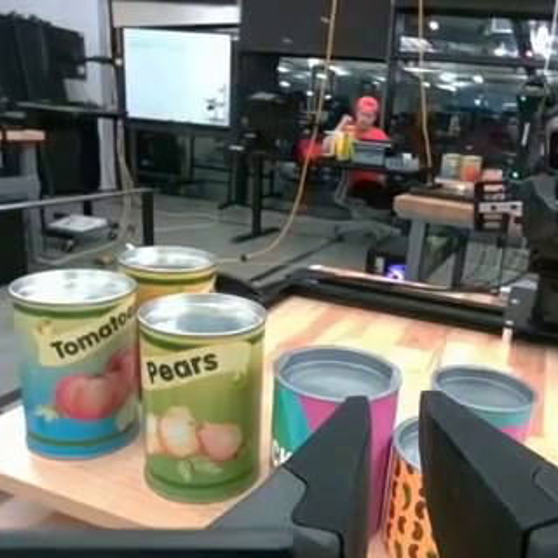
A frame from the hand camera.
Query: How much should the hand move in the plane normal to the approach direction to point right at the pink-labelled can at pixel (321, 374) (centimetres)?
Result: Left by 2.1 centimetres and down by 7.6 centimetres
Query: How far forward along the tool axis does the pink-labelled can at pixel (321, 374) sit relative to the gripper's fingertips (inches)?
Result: 7.1 inches
